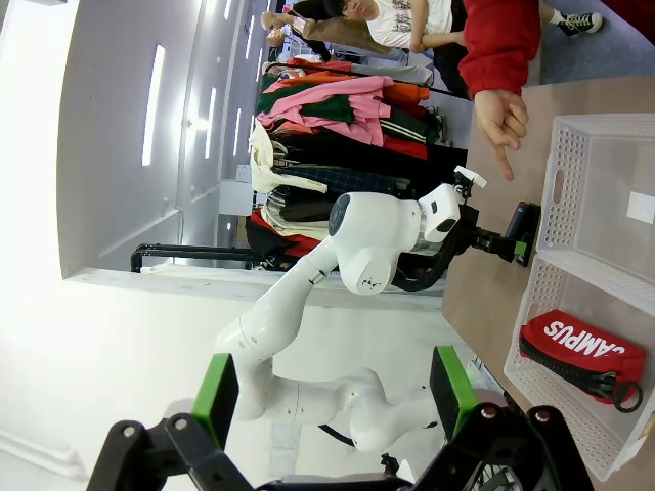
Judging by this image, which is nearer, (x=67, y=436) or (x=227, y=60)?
(x=67, y=436)

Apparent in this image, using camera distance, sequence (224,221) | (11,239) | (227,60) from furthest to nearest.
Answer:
1. (224,221)
2. (227,60)
3. (11,239)

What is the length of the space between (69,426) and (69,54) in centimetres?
217.3

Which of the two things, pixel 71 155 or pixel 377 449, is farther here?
pixel 71 155

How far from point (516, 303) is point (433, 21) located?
1458 millimetres

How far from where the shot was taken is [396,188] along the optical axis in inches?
73.81

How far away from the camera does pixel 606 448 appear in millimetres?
338

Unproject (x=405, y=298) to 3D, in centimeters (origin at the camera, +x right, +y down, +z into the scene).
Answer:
(45.3, 27.8, 216.1)

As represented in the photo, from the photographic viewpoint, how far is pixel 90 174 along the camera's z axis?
1931 mm

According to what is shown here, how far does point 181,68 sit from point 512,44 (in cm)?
337.0

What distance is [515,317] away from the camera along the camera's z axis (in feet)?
2.160

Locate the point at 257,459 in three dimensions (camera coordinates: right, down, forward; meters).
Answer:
(-0.389, 1.131, 1.773)

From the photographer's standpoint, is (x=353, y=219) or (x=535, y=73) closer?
(x=353, y=219)

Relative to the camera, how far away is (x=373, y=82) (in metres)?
1.561

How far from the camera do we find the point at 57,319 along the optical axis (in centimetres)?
161.6

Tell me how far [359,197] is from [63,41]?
1924mm

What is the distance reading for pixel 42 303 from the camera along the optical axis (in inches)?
62.32

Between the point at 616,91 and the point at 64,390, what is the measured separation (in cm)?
258.0

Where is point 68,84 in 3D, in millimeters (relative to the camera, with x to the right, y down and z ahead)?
(-1419, -907, 1516)

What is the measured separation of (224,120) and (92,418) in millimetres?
4047

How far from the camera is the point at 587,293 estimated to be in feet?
1.532

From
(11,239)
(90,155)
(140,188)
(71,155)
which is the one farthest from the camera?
(140,188)

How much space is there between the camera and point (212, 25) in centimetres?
347.9
